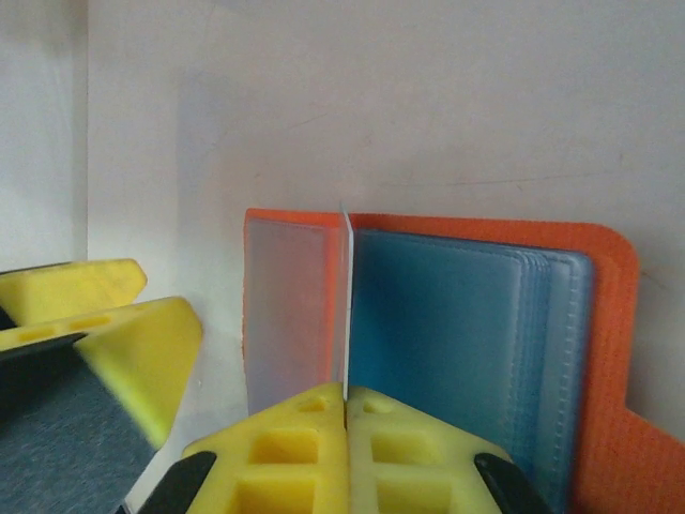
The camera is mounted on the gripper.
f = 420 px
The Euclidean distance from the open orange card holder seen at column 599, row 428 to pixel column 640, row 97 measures 6.2 cm.
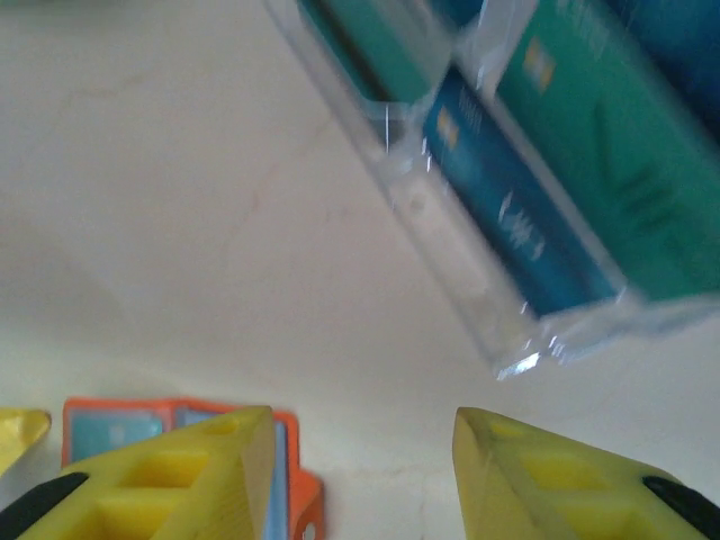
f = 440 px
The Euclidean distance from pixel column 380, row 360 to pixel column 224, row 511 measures 15.6 cm.
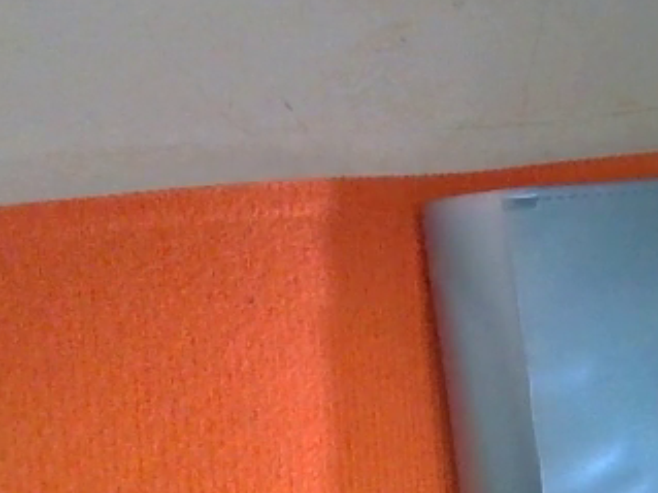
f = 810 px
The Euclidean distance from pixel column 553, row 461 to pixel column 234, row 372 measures 4.7 cm.
